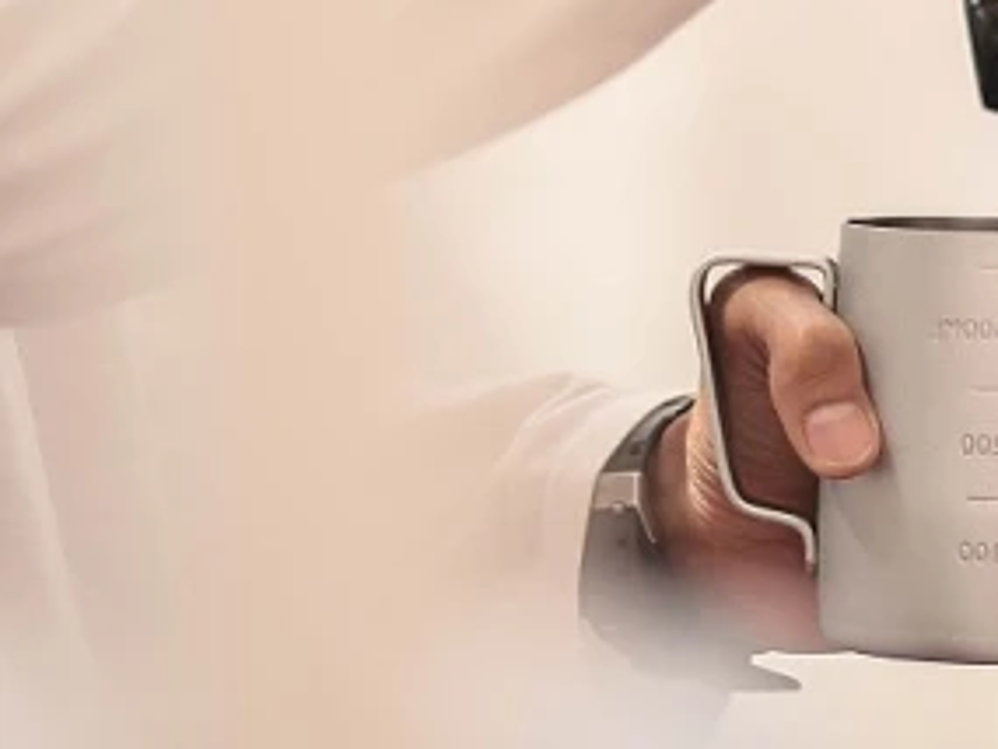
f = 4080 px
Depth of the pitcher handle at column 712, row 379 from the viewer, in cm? About 90.6 centimeters.
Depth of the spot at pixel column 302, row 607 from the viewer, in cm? About 55.8 centimeters.
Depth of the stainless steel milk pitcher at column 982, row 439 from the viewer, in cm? About 84.7 centimeters.
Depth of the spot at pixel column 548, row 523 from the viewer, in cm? About 104.4 centimeters.
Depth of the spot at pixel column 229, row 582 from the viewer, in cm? About 56.7 centimeters.
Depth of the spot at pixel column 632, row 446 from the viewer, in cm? About 105.6 centimeters.
